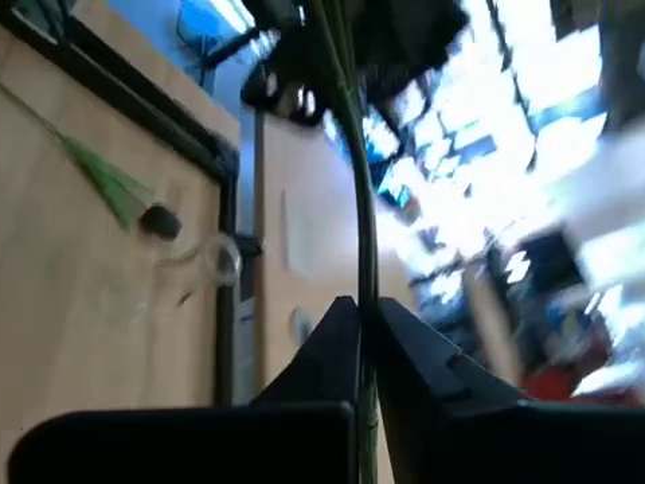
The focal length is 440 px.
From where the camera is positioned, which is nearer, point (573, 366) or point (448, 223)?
point (573, 366)

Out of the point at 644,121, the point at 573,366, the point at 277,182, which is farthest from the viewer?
the point at 644,121

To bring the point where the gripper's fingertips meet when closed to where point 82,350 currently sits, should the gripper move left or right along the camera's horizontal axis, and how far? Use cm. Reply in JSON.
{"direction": "left", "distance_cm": 23.5}

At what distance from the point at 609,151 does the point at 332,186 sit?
4570 millimetres

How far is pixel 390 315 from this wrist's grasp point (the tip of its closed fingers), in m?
0.017

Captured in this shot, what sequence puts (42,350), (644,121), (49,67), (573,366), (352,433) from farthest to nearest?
(644,121) > (573,366) > (49,67) > (42,350) > (352,433)

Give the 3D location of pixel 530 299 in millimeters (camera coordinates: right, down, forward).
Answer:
(1609, 444, 3333)

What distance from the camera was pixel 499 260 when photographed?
3.529m

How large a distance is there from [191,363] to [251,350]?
0.461 ft

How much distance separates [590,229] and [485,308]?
226.2 cm

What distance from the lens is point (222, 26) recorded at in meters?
2.702

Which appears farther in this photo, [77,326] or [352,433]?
[77,326]

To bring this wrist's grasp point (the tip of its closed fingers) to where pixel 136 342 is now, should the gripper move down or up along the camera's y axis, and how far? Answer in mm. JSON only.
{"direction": "down", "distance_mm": 86}

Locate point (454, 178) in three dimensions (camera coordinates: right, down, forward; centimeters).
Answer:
(138.7, -66.6, 453.8)

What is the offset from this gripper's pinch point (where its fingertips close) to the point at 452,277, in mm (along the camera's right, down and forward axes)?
(1096, 286, 3593)

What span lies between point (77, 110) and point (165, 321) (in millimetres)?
266

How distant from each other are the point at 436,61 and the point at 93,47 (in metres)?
0.473

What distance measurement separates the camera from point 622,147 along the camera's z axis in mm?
4475

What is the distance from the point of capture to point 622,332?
4.182 m

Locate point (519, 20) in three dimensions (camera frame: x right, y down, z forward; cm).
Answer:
(170.3, -191.1, 371.3)

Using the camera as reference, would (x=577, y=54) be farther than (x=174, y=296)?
Yes

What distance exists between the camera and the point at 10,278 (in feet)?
1.230

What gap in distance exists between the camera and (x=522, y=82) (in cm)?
411.3

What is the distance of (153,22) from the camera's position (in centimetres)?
229.9

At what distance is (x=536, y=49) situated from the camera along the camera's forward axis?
388.3cm

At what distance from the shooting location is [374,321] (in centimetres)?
9.2

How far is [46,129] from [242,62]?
258.2 cm
